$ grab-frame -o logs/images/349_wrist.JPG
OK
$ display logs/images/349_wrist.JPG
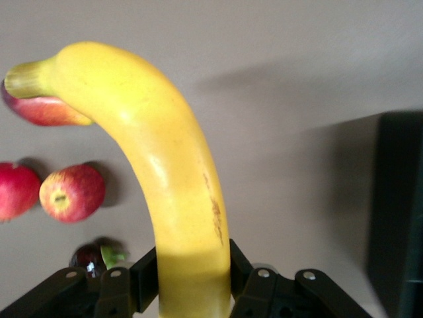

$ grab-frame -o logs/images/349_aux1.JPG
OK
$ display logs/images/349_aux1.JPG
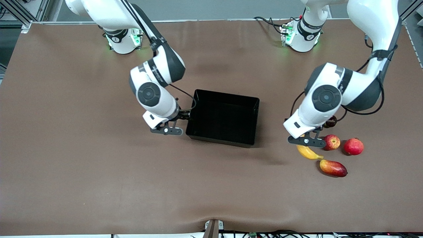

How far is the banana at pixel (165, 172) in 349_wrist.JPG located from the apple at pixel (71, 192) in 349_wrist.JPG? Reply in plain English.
Going straight from the banana at pixel (165, 172) in 349_wrist.JPG to the apple at pixel (71, 192) in 349_wrist.JPG covers 10.0 inches.
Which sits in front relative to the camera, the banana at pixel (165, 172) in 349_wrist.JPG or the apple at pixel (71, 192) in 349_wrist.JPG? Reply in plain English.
For the banana at pixel (165, 172) in 349_wrist.JPG versus the apple at pixel (71, 192) in 349_wrist.JPG, closer to the camera is the banana.
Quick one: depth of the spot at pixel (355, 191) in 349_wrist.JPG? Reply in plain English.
The spot at pixel (355, 191) in 349_wrist.JPG has a depth from the camera of 12.4 inches.
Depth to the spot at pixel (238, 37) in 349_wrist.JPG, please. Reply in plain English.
From the lens, the spot at pixel (238, 37) in 349_wrist.JPG is about 11.5 inches away.
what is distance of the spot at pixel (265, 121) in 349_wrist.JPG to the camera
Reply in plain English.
Relative to the camera, the spot at pixel (265, 121) in 349_wrist.JPG sits at a depth of 12.3 inches.
